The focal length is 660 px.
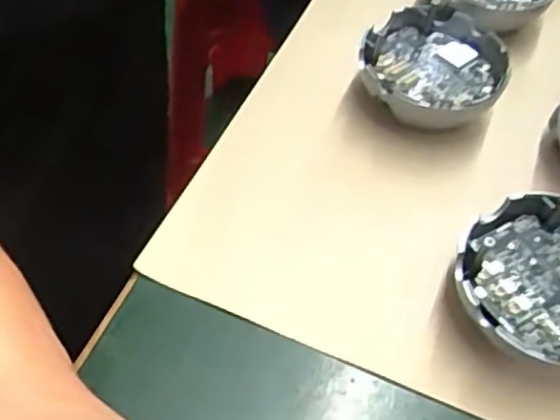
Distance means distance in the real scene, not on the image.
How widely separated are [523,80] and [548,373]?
0.612 ft

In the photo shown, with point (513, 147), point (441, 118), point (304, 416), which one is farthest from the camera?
point (513, 147)

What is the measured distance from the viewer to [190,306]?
27.4cm

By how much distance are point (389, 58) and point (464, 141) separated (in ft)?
0.188

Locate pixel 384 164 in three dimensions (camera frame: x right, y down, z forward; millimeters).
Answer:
(55, -24, 350)

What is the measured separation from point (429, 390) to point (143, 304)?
0.387ft

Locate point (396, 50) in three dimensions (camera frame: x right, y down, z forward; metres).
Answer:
(0.059, -0.081, 0.336)

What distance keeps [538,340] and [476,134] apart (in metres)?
0.131

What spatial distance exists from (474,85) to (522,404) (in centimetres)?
15.4

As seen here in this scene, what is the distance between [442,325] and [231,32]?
2.247 feet

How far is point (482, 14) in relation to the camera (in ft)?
1.185

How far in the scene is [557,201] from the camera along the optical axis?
27.0 centimetres

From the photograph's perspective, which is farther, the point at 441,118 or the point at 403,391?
the point at 441,118

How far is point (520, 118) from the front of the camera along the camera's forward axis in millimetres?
391

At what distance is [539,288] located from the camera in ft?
0.841

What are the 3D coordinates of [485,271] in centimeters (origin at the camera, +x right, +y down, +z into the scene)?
(7.8, 2.3, 25.7)

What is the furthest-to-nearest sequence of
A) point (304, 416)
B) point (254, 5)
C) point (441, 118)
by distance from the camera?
point (254, 5)
point (441, 118)
point (304, 416)

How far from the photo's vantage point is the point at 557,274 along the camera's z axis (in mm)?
261

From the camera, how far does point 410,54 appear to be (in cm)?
33.4

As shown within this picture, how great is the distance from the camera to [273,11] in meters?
0.821

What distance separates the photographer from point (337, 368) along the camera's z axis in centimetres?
26.1

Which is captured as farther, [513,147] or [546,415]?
[513,147]
